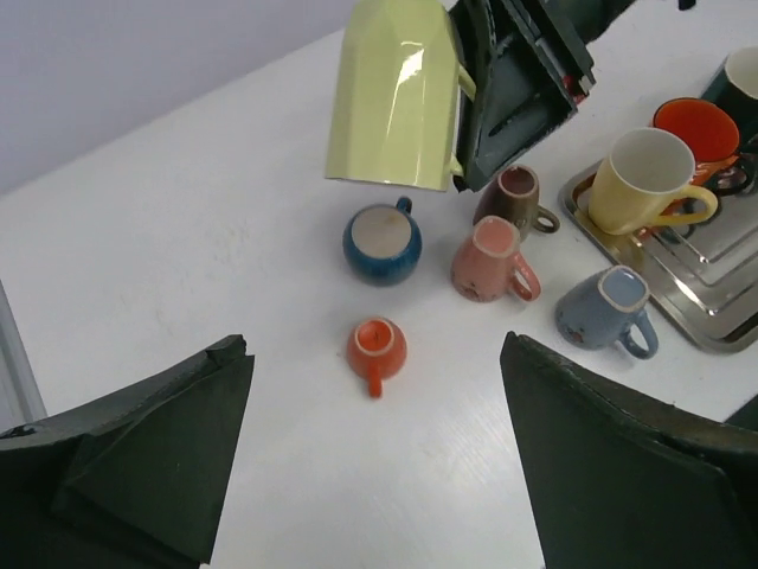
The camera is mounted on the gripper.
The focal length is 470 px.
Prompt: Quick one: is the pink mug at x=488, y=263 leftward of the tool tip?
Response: nope

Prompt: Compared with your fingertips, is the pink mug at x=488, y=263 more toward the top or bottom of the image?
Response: top

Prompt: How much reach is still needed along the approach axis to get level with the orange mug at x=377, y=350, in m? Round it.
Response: 0.15m

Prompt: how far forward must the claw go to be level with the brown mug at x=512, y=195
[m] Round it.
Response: 0.29m

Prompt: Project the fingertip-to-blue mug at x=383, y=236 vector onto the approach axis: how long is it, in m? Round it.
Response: 0.26m

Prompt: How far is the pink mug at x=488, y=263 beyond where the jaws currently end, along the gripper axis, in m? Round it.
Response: 0.22m

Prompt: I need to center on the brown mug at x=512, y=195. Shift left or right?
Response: right

